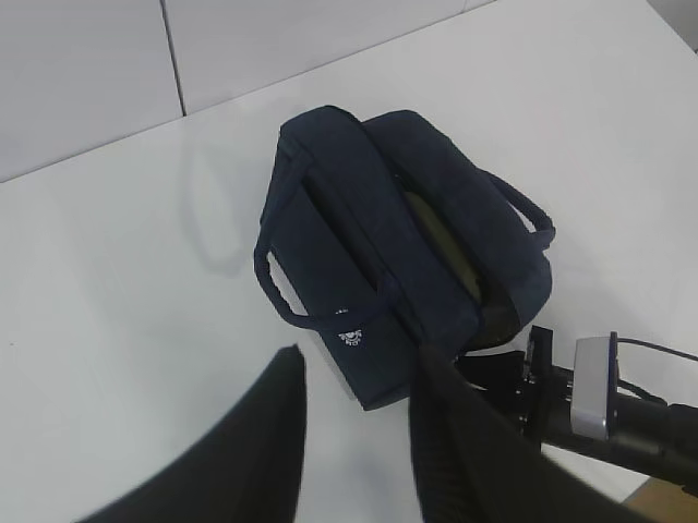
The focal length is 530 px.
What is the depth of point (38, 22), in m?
0.422
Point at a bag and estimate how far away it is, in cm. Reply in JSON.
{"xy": [404, 247], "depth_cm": 39.0}
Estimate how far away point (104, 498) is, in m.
0.461
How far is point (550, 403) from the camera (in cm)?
37.1
